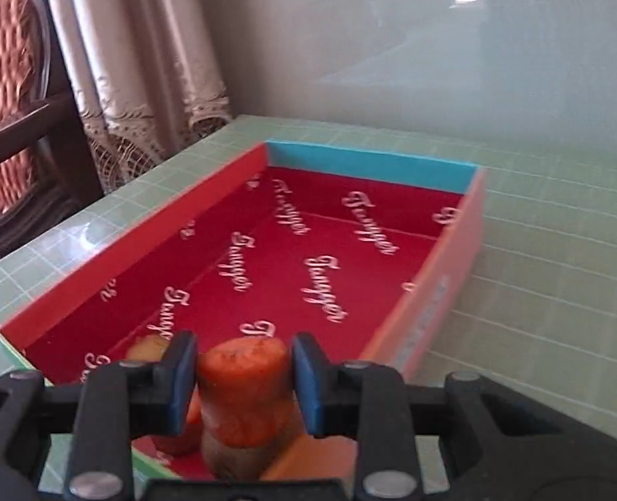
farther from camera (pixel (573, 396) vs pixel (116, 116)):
Pixel (116, 116).
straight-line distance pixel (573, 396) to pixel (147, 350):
0.214 m.
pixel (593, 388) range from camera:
0.210 m.
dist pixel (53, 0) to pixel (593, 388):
0.709 m.
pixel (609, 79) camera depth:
0.373 m.
